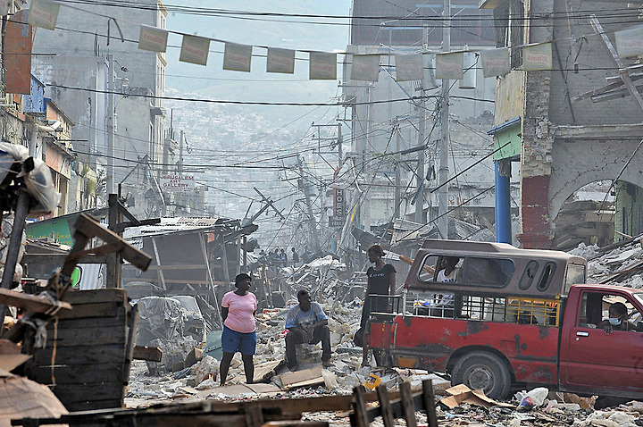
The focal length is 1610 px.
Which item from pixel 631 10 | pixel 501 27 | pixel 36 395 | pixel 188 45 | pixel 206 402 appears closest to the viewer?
pixel 206 402

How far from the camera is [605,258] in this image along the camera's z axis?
3459 cm

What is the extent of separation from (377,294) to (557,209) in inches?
634

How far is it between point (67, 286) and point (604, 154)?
108 ft

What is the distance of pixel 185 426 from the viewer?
695 centimetres

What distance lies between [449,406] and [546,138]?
22026 mm

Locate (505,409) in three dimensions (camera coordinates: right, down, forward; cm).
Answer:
(220, 234, 1925)

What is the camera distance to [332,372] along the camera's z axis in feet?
78.2

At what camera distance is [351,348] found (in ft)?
96.8

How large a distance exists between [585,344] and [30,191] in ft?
35.8

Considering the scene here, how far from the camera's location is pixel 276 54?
30984 mm

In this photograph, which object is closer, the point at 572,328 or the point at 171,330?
the point at 572,328

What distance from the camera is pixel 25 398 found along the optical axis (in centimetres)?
884

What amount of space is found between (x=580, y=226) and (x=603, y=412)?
1167 inches

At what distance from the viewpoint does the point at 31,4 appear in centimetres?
2756

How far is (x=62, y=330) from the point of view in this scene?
1043 cm

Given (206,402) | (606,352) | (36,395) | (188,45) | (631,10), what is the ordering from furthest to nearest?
(631,10) → (188,45) → (606,352) → (36,395) → (206,402)

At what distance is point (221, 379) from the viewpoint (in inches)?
890

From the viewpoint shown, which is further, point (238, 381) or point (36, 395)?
point (238, 381)

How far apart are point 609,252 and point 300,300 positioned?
12647 millimetres

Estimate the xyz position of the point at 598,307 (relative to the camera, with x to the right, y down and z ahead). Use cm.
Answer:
(354, 120, 2058)

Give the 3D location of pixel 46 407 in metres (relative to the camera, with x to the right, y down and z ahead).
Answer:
(-1.51, 1.07, 8.89)

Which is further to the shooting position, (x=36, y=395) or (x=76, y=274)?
(x=76, y=274)
